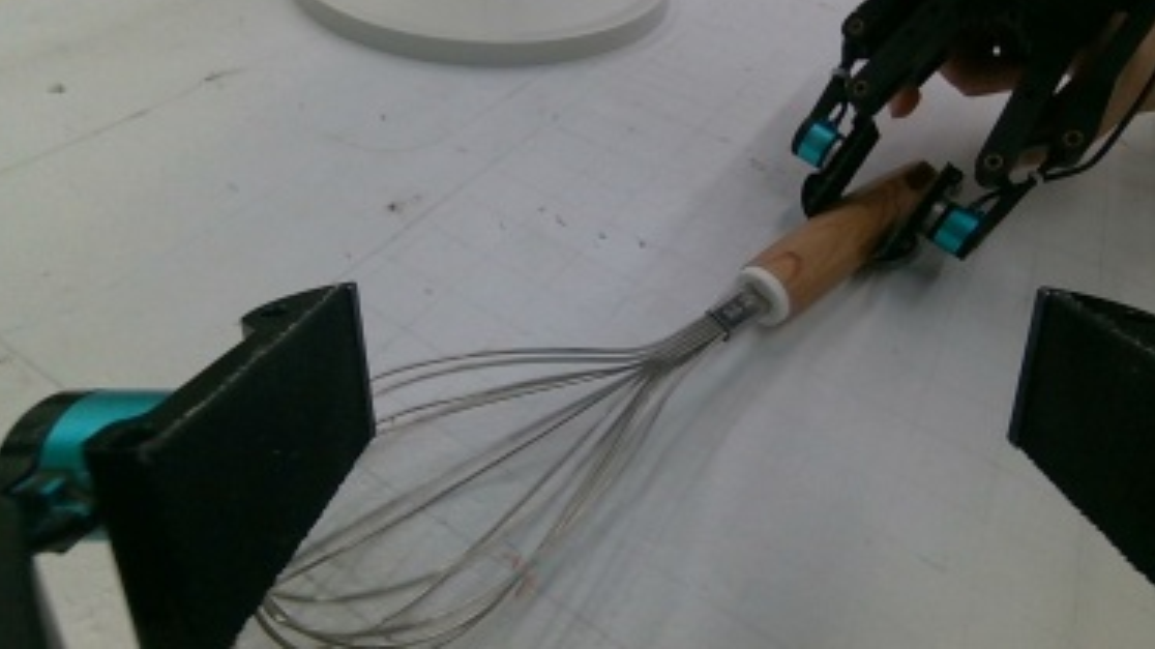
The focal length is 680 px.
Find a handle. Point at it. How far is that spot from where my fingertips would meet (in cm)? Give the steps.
Where the fingertips would meet: at (681, 321), depth: about 11.4 cm
Handle: at (824, 253), depth: about 21.8 cm
Ahead = object depth - fingertip depth = 21.8 - 11.4 = 10.4 cm
Right of the fingertips: about 5.5 cm
Down from the fingertips: about -1.5 cm
Total distance = sqrt(ahead^2 + right^2 + down^2) = sqrt(10.4^2 + 5.5^2 + (-1.5)^2) = 11.9 cm
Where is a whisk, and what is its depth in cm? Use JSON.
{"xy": [423, 560], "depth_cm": 15.4}
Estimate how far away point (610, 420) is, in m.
0.19
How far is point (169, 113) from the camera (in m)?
0.26
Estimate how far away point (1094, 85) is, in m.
0.20
